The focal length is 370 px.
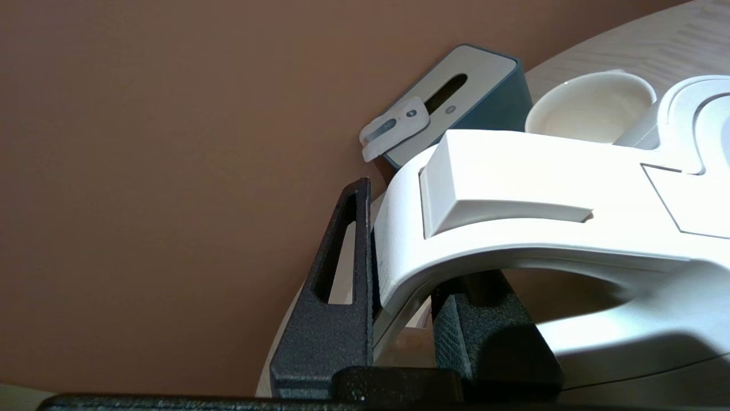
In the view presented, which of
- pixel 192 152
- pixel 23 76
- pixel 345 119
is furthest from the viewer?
pixel 345 119

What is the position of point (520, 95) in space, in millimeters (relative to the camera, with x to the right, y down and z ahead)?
(171, -126, 412)

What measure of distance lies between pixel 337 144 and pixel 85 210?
0.931 ft

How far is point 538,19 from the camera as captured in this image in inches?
20.13

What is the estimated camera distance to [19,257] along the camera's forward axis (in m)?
0.376

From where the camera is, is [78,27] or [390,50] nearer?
[78,27]

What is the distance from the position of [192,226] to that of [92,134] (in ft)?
0.459

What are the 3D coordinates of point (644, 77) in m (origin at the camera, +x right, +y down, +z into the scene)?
(0.308, -0.146, 0.409)

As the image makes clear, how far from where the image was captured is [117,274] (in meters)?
0.431

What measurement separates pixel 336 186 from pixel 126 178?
0.242 m

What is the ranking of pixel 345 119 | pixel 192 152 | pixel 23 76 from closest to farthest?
pixel 23 76
pixel 192 152
pixel 345 119

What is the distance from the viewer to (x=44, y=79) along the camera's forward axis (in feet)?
1.036

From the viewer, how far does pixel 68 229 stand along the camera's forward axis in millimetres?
383

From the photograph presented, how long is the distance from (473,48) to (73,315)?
1.881ft

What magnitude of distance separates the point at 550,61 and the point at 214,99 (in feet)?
1.450

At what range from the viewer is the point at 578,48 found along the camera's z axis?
49.8 centimetres

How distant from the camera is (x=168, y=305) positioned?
1.585 ft

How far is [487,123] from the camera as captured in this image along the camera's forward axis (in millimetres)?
415

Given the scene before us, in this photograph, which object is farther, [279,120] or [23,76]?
[279,120]

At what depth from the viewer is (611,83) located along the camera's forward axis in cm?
31.6

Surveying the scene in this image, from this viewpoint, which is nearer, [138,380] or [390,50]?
[390,50]

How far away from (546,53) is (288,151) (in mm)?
404

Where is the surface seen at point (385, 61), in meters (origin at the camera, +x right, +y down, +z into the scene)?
(0.023, -0.178, 0.445)
